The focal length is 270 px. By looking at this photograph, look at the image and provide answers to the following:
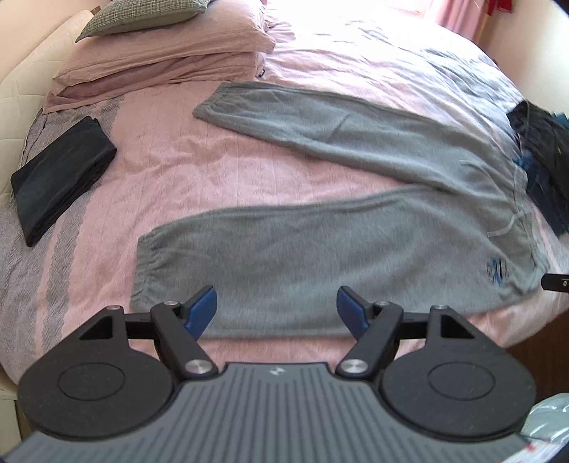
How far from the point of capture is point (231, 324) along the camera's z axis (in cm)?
35.3

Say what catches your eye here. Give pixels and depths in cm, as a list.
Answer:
- folded dark garment (58, 177): 47.7 cm
- pink bed (159, 167): 51.0 cm

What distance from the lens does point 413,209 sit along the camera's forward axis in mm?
438

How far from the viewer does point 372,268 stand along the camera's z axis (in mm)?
391

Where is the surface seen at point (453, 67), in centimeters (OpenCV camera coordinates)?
(71.9, -64.6, 74.4)

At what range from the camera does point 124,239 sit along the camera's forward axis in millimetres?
432

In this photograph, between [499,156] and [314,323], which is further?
[499,156]

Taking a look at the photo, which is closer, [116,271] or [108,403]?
[108,403]

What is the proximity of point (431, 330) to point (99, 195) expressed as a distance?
60.6 centimetres

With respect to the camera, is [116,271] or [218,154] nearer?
[116,271]

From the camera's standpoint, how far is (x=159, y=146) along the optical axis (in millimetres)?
533

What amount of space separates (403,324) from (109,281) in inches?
18.42

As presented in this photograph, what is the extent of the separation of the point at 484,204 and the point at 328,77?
1.705 feet

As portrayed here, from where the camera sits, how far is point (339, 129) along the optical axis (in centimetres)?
54.9

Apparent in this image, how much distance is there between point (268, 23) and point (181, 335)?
3.606 feet

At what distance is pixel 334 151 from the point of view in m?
0.515

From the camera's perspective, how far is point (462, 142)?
541mm

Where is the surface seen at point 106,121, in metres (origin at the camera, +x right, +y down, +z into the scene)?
(-0.469, -0.291, 0.580)
